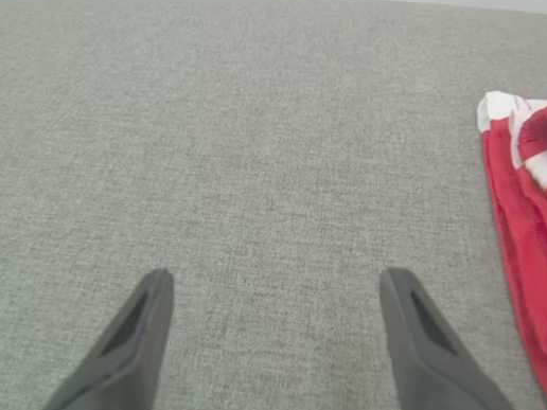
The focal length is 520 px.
Out of pixel (187,304) and pixel (227,40), closest to the camera is pixel (187,304).
The photo places pixel (512,188) at a depth of 7.7 inches.
The direct distance between pixel (218,359) and pixel (512,188) works out to 5.0 inches.
Between pixel (19,64) and pixel (89,299), the one that comes first in depth is pixel (89,299).
The distance from the camera to pixel (218,359) is 5.9 inches.
